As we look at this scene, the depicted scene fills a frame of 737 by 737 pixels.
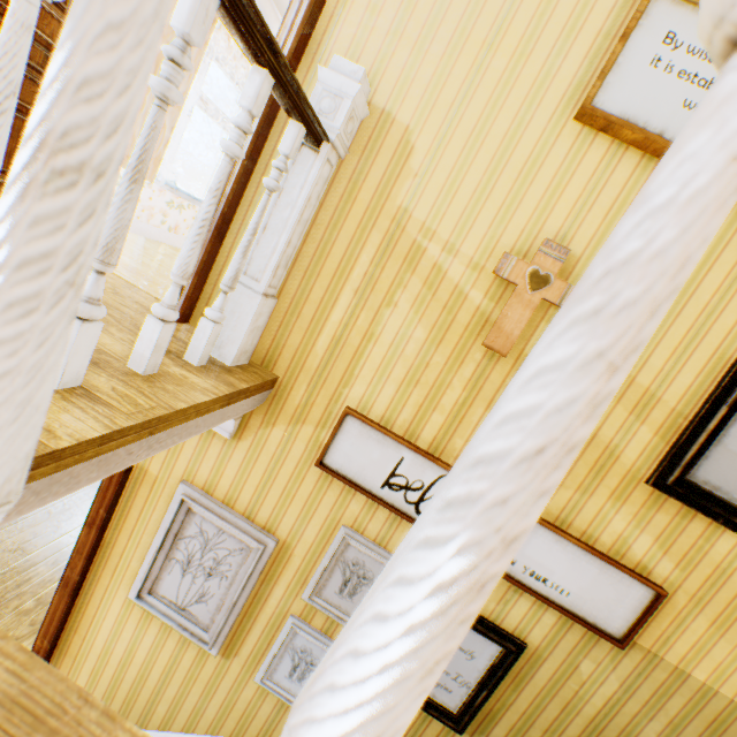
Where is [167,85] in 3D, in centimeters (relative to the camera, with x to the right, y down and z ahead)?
(-53, -74, 97)

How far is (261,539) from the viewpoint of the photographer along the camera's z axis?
2367 mm

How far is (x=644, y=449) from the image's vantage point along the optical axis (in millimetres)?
1961

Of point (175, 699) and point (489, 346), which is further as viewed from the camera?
point (175, 699)

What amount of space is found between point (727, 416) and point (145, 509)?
3.48 meters

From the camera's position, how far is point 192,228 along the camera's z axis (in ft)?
4.49

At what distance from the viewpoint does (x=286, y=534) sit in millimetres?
2377

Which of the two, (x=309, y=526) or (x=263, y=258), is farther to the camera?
(x=309, y=526)

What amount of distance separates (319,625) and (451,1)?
3.67 meters

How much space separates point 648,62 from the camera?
5.54 ft

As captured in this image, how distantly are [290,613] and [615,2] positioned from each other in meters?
3.83

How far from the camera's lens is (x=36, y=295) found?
243mm

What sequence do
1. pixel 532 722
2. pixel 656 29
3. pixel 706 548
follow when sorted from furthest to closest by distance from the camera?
pixel 532 722 > pixel 706 548 > pixel 656 29

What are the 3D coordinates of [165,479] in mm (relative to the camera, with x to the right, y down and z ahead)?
(-1370, 749, 2484)

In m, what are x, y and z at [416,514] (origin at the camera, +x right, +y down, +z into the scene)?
(0.28, 0.86, 2.18)

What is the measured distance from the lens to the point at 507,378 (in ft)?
6.68

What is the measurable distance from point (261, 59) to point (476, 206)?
1.21 m

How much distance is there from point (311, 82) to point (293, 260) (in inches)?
38.1

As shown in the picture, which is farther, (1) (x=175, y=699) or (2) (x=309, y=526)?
(1) (x=175, y=699)

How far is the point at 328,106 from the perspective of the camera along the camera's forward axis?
1.77 m

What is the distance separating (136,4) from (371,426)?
6.60ft

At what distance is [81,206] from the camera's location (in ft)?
0.78

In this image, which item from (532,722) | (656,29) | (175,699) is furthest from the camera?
(175,699)
